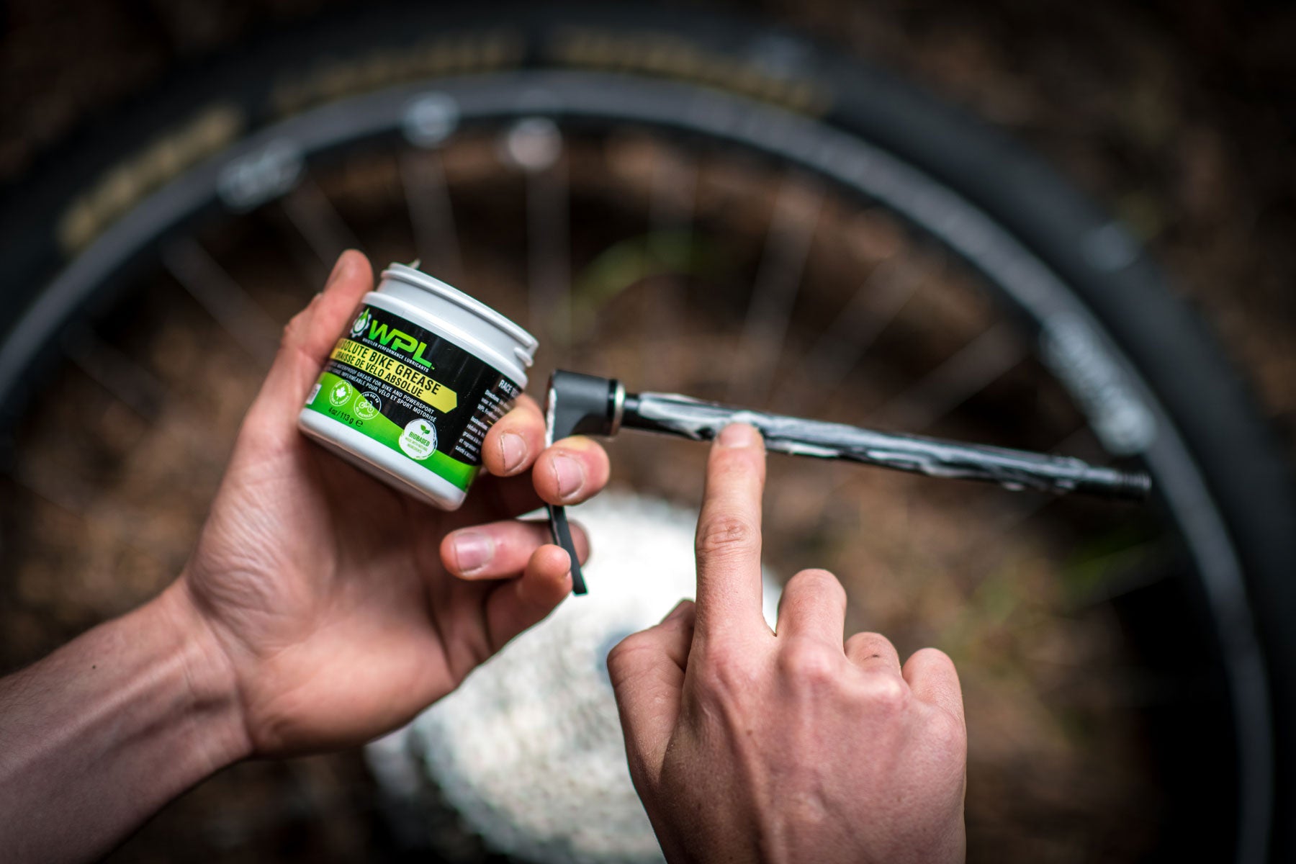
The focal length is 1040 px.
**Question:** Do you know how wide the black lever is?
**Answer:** ~0.022 m

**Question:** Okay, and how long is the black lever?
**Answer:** ~0.067 m

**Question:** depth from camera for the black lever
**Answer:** ~0.319 m

